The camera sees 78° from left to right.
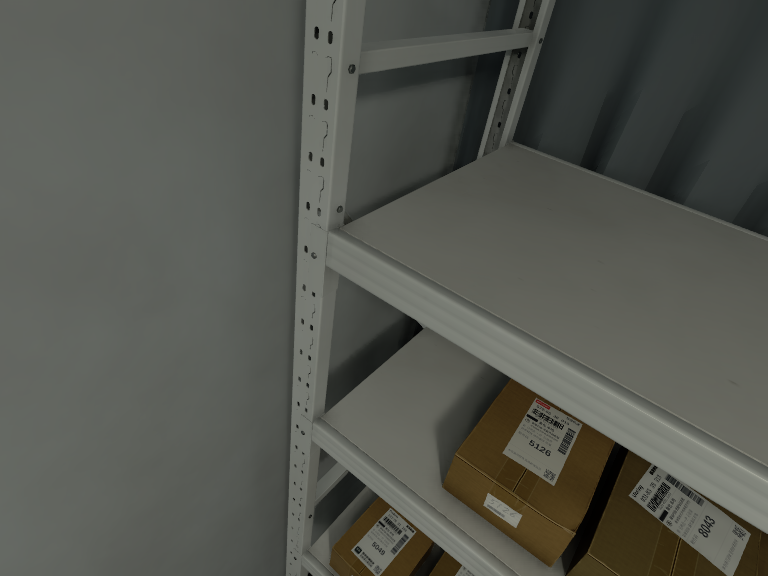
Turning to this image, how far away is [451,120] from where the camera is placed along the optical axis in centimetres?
97.8

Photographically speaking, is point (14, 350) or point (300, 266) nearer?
point (14, 350)

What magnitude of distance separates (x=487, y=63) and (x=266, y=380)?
2.391ft

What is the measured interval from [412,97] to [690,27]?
1.393 feet

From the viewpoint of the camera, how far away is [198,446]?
0.810m

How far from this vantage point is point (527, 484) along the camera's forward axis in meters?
0.635

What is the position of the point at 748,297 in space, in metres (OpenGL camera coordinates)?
(0.433, -0.011, -0.567)

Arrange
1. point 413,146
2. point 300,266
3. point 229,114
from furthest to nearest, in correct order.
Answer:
point 413,146 → point 300,266 → point 229,114

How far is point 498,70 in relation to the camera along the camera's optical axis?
898mm

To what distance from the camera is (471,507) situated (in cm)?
68.9

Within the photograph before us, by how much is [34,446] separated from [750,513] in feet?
2.343

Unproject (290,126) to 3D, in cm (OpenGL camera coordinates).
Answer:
(-12.4, 21.3, -63.1)

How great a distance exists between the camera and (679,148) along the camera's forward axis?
0.795m

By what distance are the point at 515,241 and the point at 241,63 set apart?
1.243ft

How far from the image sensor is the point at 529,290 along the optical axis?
514 millimetres

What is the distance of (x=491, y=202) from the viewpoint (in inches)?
26.39

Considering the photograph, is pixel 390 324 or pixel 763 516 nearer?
pixel 763 516

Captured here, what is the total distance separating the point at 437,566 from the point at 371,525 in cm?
16.2

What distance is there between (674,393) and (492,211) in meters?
0.320

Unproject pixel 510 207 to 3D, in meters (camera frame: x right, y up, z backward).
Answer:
(0.177, 0.112, -0.666)

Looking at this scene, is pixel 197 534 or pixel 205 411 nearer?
pixel 205 411

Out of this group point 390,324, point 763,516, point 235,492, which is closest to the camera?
point 763,516

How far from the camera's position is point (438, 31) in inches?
31.29
